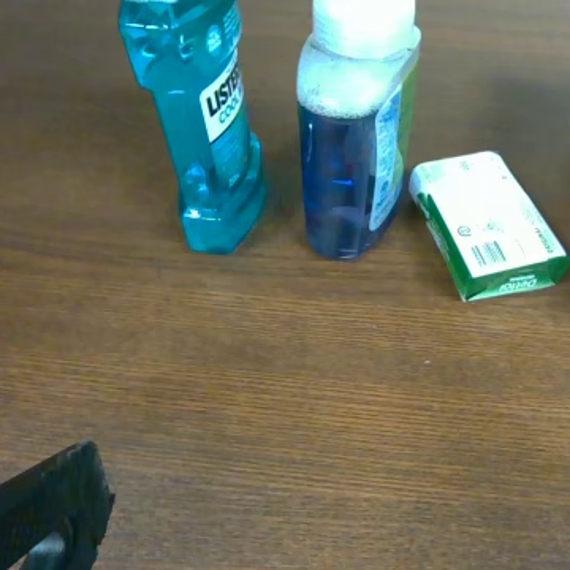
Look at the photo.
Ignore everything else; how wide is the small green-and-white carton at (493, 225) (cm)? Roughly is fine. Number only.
6

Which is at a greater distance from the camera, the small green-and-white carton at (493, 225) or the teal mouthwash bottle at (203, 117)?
small green-and-white carton

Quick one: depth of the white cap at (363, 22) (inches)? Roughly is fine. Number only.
8

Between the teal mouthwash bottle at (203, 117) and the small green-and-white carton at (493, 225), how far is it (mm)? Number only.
150

